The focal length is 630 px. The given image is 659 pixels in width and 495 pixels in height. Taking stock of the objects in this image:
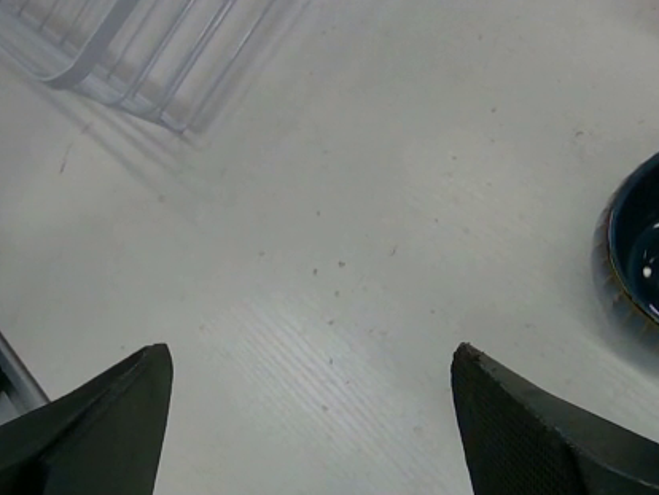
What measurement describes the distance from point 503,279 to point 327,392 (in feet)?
0.343

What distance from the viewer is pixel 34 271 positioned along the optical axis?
426 mm

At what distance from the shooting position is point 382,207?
0.334m

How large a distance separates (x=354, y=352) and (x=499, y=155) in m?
0.123

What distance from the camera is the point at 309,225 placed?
34.9 cm

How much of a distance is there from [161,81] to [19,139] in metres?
0.132

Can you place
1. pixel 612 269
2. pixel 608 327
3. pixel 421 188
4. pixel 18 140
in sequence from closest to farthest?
pixel 612 269
pixel 608 327
pixel 421 188
pixel 18 140

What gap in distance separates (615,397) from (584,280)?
0.052 metres

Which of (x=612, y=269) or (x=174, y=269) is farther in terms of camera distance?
(x=174, y=269)

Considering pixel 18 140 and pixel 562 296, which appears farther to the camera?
pixel 18 140

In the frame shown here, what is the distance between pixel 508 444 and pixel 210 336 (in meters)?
0.265

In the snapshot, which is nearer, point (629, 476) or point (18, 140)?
point (629, 476)

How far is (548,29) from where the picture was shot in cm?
32.4

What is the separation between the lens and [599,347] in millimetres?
275

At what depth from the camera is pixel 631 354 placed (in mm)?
270

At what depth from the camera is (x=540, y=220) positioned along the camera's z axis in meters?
0.300

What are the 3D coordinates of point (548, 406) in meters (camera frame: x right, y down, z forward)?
(0.037, 0.027, 0.105)

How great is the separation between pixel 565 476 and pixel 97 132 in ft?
1.363

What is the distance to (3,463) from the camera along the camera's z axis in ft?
0.253

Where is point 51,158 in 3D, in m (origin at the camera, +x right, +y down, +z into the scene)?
(-0.201, -0.064, 0.448)

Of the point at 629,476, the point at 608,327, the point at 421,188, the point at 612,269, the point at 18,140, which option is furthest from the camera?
the point at 18,140

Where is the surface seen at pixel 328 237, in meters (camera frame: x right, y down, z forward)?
(-0.001, -0.005, 0.343)

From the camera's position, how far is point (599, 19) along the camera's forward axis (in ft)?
1.032
